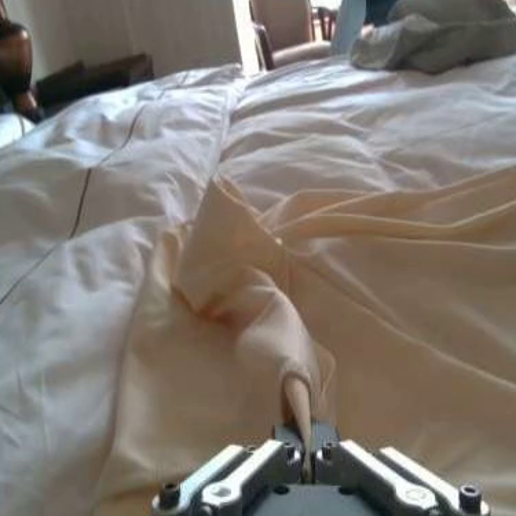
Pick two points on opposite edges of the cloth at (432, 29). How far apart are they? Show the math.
Actual size ≈ 44.2 cm
Edge pixels: (351, 51), (510, 9)
Size in pixels = sqrt((510 - 351)^2 + (51 - 9)^2) = 164 px
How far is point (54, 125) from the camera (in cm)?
102.2
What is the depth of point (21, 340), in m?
0.355
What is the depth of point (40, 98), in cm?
235.2
